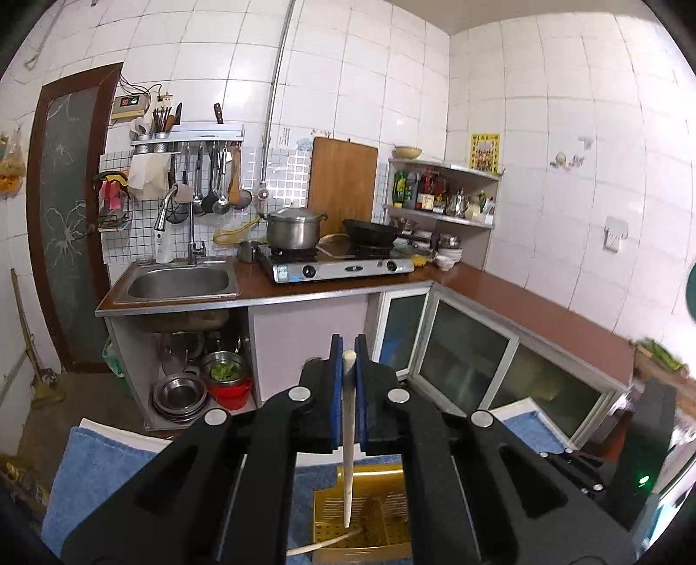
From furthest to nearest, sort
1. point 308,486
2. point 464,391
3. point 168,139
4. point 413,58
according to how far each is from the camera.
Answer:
point 413,58 → point 464,391 → point 168,139 → point 308,486

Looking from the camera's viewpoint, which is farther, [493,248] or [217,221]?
[493,248]

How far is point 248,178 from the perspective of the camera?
1.291 metres

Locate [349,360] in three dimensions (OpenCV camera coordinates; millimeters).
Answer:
(1, 32, 102)

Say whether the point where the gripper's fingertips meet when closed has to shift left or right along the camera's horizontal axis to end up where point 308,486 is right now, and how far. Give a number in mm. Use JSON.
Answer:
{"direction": "left", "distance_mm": 62}

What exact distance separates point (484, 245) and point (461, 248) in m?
0.199

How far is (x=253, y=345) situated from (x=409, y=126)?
168.9 cm

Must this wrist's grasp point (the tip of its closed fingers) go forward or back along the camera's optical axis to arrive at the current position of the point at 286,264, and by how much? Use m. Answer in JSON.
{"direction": "forward", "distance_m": 0.915}

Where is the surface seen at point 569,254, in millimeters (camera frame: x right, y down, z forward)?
(1249, -129, 1131)

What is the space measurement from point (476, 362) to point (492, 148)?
4.538 ft

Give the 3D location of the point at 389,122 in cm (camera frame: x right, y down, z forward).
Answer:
(27.6, -103.4, 157.2)

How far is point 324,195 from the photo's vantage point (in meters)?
1.519

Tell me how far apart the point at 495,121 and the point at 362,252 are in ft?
4.421

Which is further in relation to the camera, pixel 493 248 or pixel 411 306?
pixel 493 248

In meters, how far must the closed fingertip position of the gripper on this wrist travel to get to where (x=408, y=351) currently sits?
1.461

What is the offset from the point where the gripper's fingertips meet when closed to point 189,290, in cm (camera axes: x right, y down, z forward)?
(-62.2, 1.7, 79.7)

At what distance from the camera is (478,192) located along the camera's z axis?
1.612 m

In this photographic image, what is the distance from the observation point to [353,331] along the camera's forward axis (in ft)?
4.332

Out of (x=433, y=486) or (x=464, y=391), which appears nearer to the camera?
(x=433, y=486)

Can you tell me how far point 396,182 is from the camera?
5.606ft

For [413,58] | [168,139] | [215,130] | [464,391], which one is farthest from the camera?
[413,58]

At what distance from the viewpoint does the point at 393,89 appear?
149.3 centimetres

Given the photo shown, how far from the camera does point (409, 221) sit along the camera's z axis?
1755 mm

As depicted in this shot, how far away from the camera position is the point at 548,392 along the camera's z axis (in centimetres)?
81.8

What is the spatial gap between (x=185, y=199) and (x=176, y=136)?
359 mm

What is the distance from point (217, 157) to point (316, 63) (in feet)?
2.692

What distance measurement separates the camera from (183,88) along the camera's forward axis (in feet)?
3.071
